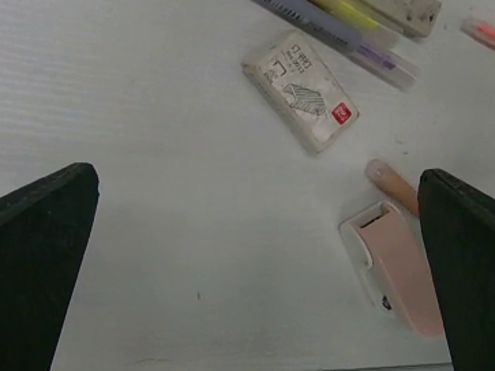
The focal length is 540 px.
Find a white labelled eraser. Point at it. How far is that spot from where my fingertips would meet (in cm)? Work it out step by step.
Where the fingertips would meet: pixel (254, 176), depth ≈ 14.9 cm
White labelled eraser: pixel (287, 70), depth ≈ 24.8 cm
Ahead = object depth - fingertip depth = 24.8 - 14.9 = 9.9 cm
Right of the fingertips ≈ 1.1 cm
Down from the fingertips ≈ -3.8 cm
Straight-line distance = √(ahead² + right² + down²) = √(9.9² + 1.1² + (-3.8)²) = 10.7 cm
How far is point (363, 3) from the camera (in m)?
0.268
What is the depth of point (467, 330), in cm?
11.2
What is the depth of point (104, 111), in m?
0.236
